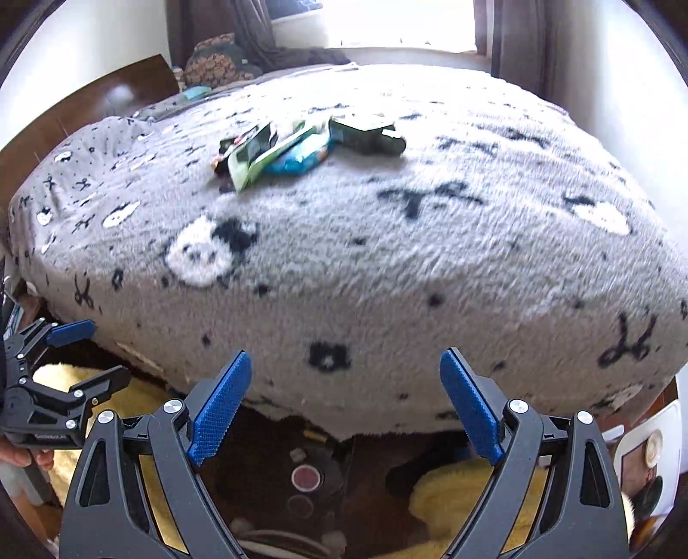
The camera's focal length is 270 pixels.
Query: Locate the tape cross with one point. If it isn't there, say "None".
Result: None
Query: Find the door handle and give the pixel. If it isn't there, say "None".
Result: None
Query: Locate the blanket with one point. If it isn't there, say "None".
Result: [387, 267]
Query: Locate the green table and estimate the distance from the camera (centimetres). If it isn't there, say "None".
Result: None
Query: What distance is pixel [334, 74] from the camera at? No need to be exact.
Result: 75 cm
